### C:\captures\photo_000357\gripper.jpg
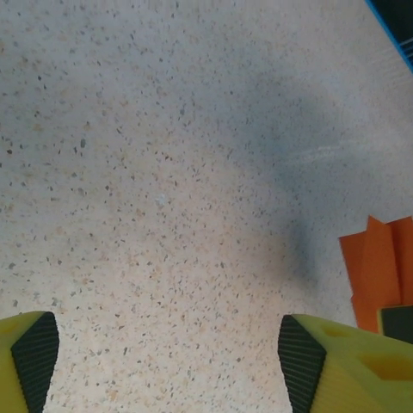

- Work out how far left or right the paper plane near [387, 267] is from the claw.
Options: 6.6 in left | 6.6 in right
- 6.6 in right
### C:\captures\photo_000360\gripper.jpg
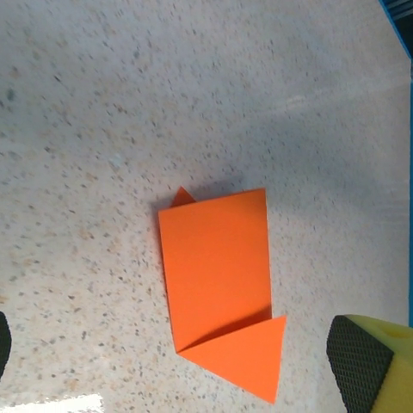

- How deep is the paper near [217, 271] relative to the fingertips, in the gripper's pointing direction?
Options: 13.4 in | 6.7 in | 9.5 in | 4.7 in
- 4.7 in
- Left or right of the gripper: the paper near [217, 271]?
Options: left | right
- right
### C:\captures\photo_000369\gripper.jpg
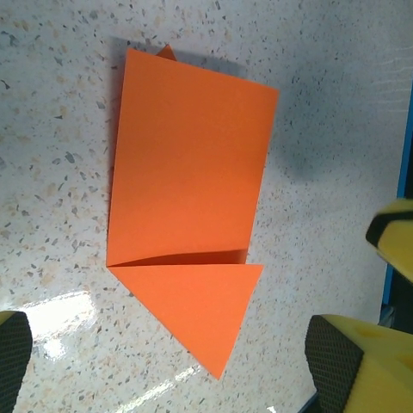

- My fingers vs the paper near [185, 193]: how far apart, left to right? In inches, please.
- 0.3 in right
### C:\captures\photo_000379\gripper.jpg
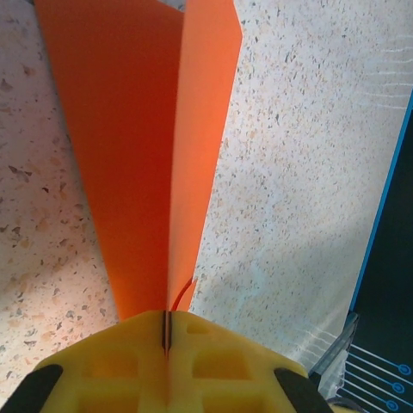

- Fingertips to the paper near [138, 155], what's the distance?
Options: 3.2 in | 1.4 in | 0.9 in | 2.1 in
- 2.1 in
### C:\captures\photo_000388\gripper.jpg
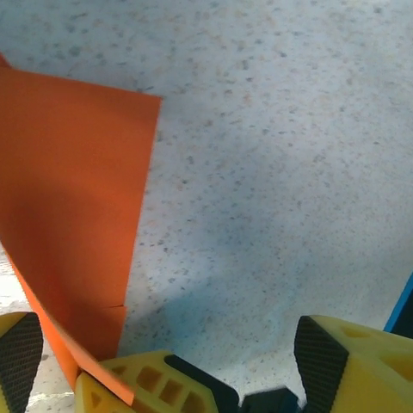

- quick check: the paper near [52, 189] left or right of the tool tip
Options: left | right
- left
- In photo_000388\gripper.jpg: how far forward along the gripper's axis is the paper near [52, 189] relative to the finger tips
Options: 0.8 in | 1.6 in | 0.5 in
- 1.6 in
